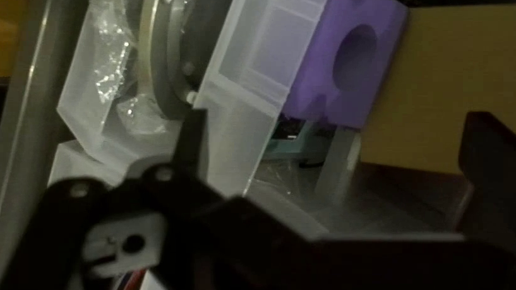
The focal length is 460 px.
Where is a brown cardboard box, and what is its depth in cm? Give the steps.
Location: (458, 82)
Opposite edges: (447, 174), (461, 6)
Size in the image = √((461 − 447)² + (174 − 6)²) = 169 px
True size ≈ 9.9 cm
Distance = focal length × true size ÷ size in the image = 460 × 9.9 ÷ 169 = 26.9 cm
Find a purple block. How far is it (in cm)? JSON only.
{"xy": [352, 52], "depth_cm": 24.7}
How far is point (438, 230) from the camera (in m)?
0.370
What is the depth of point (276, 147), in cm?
31.2
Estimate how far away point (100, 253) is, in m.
0.101
